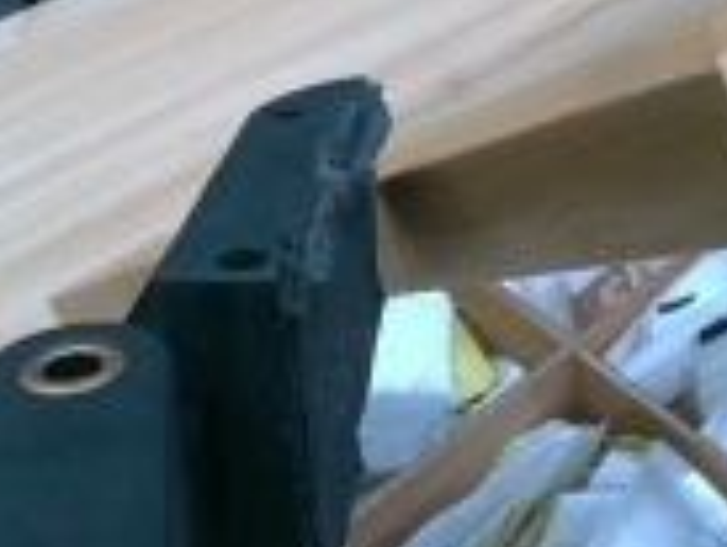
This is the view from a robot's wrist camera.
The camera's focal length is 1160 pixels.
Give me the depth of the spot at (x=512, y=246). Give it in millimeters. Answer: about 106 millimeters
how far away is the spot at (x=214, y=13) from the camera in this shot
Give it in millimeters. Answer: about 500 millimeters
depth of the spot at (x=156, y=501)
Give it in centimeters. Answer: about 6.6 centimeters
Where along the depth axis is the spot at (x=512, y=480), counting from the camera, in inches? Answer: about 9.3 inches
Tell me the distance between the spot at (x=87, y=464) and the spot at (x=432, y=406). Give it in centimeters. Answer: about 19.4 centimeters
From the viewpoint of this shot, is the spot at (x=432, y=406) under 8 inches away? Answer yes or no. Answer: no
